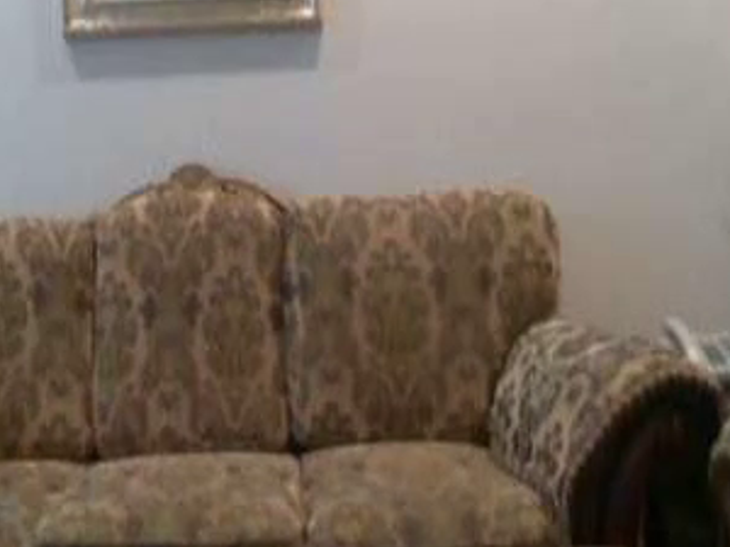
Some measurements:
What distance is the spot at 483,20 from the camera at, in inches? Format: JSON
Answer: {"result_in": 99.1}
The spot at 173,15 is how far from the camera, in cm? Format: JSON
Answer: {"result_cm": 240.5}
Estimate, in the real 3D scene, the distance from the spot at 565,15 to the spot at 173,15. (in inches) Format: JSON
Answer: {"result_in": 47.4}
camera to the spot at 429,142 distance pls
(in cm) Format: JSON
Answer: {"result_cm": 251.3}
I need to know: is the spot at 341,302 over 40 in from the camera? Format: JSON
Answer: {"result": true}
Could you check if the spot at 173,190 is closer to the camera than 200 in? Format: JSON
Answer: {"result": true}
